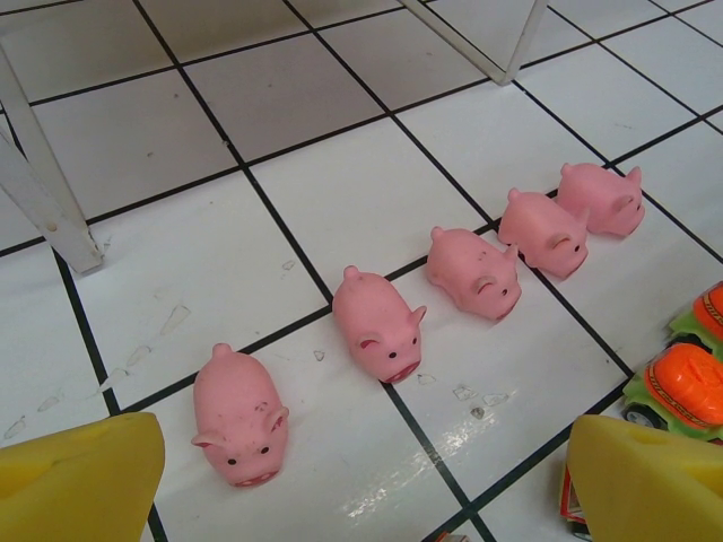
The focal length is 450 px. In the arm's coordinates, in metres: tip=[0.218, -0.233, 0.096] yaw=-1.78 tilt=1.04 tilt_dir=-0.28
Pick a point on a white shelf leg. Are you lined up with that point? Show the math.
White shelf leg: at (45, 192)
Where the gripper would land, going straight down: (337, 492)
Offset right in the image ~ -0.114 m
Offset up in the image ~ 0.090 m
Image right, in the arm's axes = (cos(yaw), sin(yaw)) = (cos(-1.78), sin(-1.78)) = (-0.208, -0.978)
Image up, in the arm's axes = (-sin(yaw), cos(yaw)) = (0.978, -0.208)
Move = offset right * image right + offset up * image up = -0.114 * (-0.208, -0.978) + 0.090 * (0.978, -0.208) = (0.112, 0.093) m
Goal = tip + move = (0.218, -0.233) + (0.112, 0.093) = (0.330, -0.140) m
Distance to move = sqrt(0.112**2 + 0.093**2) = 0.146 m
Lined up (within 0.02 m)? 0.146 >= 0.02, so no
